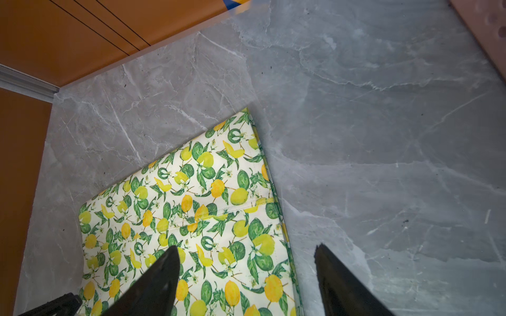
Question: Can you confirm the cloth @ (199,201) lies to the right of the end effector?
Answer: no

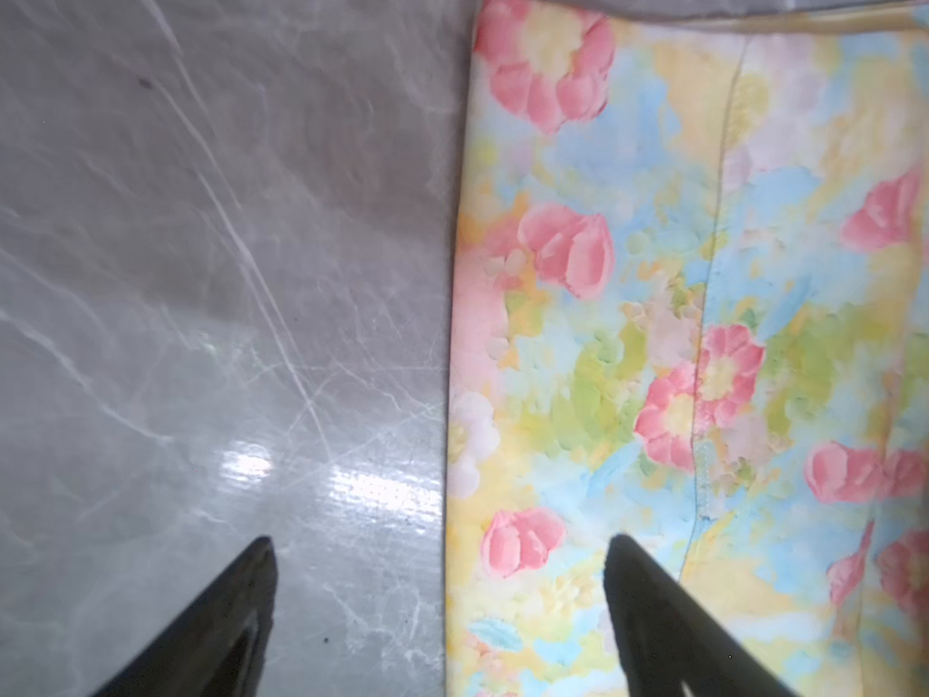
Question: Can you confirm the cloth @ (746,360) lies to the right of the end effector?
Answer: yes

